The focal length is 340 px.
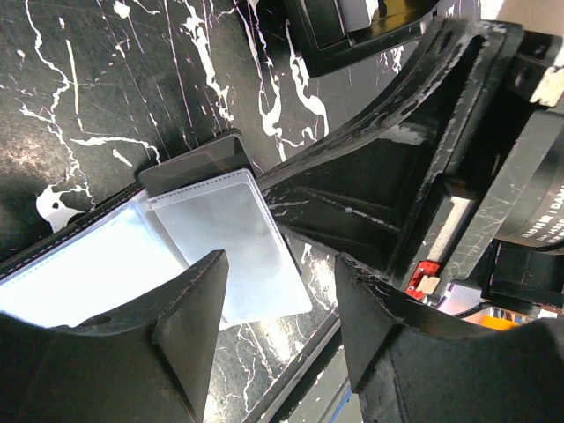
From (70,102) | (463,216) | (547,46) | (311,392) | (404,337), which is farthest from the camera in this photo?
(311,392)

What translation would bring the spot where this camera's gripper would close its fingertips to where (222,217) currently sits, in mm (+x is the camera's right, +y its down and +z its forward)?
(-25, -18, 6)

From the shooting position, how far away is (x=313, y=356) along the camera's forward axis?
29.9 centimetres

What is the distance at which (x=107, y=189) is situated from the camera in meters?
0.156

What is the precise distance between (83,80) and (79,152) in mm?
30

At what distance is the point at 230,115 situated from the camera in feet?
0.654

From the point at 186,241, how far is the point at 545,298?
0.362m

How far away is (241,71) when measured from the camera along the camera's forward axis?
0.658 ft

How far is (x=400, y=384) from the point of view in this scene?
6.7cm

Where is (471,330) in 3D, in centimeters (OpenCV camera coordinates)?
(3.8, 2.3, 6.8)

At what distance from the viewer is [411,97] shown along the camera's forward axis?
11.7cm

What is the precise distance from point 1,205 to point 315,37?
0.561 ft

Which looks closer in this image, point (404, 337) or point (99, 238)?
point (404, 337)

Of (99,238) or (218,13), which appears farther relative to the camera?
(218,13)

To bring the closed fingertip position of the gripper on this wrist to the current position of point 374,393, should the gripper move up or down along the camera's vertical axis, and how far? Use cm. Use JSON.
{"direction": "down", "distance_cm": 2.6}

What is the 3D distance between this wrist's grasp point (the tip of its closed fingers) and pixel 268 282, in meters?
0.026

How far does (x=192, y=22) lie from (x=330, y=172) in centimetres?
10.8

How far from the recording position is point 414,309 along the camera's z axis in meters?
0.085

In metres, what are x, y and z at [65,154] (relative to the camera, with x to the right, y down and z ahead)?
(-0.091, -0.025, 0.142)

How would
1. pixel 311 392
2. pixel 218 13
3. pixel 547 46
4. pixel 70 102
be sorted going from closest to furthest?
pixel 547 46 → pixel 70 102 → pixel 218 13 → pixel 311 392

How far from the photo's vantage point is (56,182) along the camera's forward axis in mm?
141

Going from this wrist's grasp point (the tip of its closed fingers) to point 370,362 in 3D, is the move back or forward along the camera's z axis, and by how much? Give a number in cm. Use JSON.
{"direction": "back", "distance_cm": 6.0}

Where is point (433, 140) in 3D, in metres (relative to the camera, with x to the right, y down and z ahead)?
(0.054, -0.027, 0.124)

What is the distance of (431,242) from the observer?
12.7cm

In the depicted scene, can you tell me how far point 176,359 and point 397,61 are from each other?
1.103ft

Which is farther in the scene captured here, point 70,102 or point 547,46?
point 70,102

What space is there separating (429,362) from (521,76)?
0.090m
